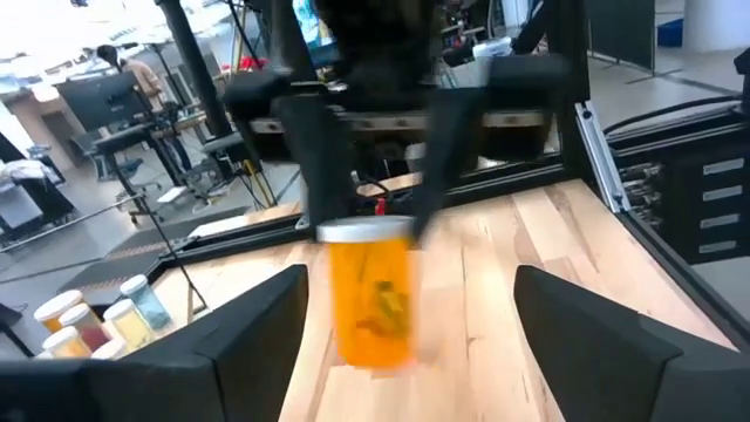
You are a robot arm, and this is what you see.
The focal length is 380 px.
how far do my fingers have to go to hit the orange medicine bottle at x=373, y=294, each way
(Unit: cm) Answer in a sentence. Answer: The fingertips need to go 1.3 centimeters to the left, 4.1 centimeters down and 5.8 centimeters forward.
